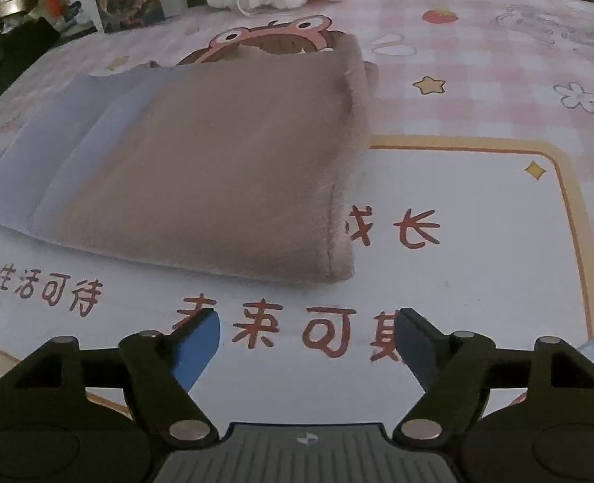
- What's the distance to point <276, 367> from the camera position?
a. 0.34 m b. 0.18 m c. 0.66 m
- b
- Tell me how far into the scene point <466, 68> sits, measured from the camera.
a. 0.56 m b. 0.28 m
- b
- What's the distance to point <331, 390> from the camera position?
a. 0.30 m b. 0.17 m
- b
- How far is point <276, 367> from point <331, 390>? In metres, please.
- 0.03 m.
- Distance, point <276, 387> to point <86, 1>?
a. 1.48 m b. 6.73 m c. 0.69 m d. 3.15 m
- c
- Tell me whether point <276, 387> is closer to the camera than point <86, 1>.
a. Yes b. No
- a
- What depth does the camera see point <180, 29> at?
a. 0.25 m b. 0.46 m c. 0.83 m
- b
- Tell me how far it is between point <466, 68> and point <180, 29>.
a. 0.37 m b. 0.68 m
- a
